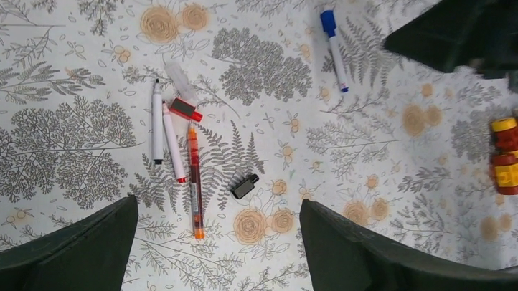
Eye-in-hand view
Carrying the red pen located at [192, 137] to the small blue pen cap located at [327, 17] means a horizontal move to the right in the frame.
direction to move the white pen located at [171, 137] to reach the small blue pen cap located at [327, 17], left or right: right
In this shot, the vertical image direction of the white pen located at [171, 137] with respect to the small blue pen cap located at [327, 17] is down.
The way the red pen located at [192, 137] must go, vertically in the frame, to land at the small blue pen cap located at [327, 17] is up.
